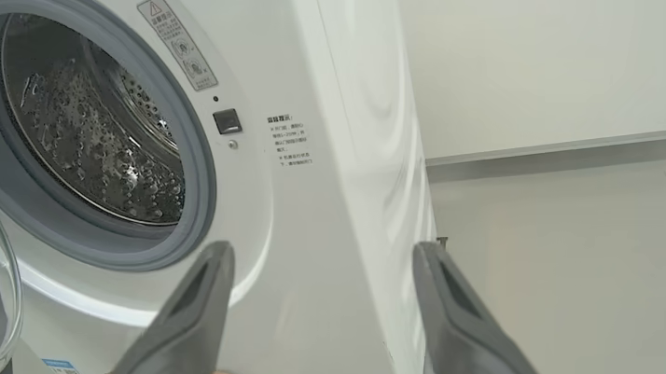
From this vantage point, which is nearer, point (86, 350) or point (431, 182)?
point (86, 350)

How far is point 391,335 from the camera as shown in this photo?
0.494m

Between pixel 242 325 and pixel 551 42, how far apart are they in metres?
0.781

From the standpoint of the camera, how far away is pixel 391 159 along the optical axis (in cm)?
58.0

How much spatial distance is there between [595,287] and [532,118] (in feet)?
1.299

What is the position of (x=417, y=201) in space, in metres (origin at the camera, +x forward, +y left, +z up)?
(0.761, -0.136, -0.024)

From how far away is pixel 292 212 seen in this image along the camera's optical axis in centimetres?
41.8

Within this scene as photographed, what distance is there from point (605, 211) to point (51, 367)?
1.029 m

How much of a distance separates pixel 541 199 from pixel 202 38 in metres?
0.830

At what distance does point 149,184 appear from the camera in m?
0.828

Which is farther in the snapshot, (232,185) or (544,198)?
(544,198)

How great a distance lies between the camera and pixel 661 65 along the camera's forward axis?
0.898 metres

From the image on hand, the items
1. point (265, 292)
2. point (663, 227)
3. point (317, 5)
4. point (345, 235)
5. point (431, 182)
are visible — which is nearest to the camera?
point (317, 5)

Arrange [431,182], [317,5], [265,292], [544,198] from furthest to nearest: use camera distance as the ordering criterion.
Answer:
[431,182], [544,198], [265,292], [317,5]

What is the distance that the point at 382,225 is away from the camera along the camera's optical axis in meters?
0.511

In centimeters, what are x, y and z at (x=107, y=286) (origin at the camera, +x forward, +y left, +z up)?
(56.3, 29.3, -12.7)

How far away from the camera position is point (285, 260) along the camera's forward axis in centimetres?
44.8

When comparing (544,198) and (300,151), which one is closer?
(300,151)

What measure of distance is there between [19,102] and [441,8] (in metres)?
0.738

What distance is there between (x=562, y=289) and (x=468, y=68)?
18.58 inches

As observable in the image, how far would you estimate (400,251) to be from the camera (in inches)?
22.89

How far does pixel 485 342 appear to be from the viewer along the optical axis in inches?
3.14

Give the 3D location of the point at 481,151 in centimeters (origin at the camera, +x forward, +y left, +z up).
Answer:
(105.2, -32.6, 7.7)
